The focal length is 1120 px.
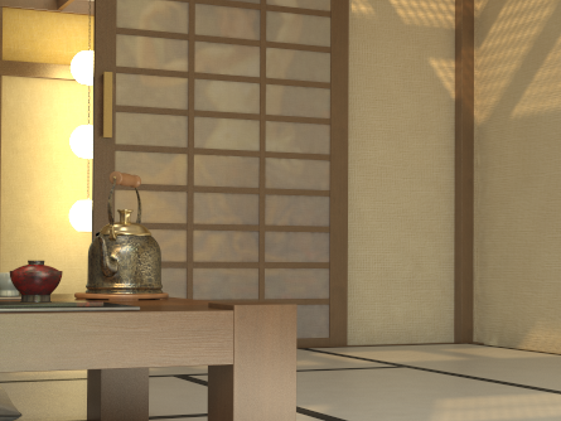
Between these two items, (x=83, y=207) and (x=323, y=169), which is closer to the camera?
(x=323, y=169)

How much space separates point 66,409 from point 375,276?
2870mm

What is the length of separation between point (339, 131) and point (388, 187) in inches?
17.8

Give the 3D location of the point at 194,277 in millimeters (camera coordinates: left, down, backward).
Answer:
(408, 321, -5295)

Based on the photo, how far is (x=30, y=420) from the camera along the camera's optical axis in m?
2.96

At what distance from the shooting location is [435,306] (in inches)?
235

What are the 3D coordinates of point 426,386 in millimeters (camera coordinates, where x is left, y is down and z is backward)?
(-504, 607, -3861)

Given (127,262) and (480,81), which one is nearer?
(127,262)

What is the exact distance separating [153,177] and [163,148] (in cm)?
15

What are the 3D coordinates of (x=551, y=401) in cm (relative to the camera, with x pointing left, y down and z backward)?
(-84, 59, -348)

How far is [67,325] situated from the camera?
1.93m

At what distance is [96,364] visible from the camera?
1.95m

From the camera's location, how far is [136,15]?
17.1 feet

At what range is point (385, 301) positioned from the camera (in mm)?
5850

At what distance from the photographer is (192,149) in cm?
530

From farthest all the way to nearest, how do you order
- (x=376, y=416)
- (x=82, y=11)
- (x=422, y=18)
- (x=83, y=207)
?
(x=82, y=11) → (x=83, y=207) → (x=422, y=18) → (x=376, y=416)

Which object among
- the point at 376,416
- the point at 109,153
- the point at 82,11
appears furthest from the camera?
the point at 82,11

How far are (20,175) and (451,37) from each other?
19.8ft

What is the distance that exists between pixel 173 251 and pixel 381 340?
1278mm

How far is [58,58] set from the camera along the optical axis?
11.2m

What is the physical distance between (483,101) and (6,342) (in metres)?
4.49

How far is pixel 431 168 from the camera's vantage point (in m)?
6.00

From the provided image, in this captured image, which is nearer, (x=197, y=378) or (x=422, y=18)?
(x=197, y=378)
